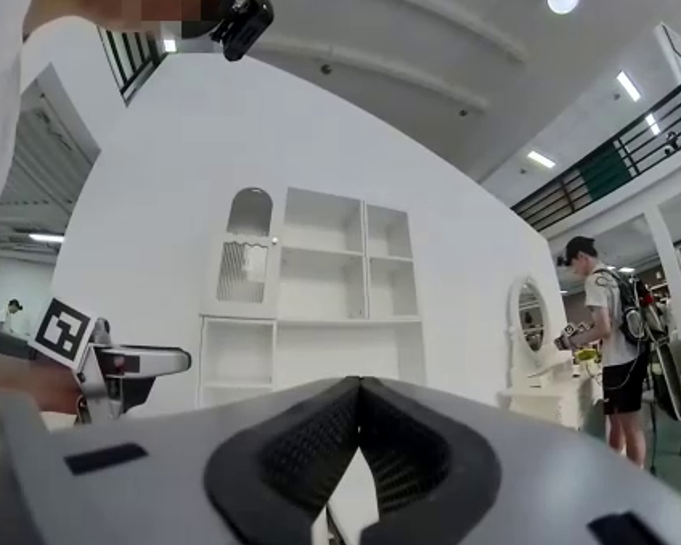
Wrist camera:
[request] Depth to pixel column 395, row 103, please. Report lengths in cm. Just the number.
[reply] 433.6
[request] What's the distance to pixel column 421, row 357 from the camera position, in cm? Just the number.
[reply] 112.5
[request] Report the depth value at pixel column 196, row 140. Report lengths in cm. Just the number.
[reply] 134.5
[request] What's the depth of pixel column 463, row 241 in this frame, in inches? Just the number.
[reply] 66.5
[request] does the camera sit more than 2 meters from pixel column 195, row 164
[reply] No.
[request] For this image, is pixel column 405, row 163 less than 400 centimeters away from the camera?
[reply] Yes.
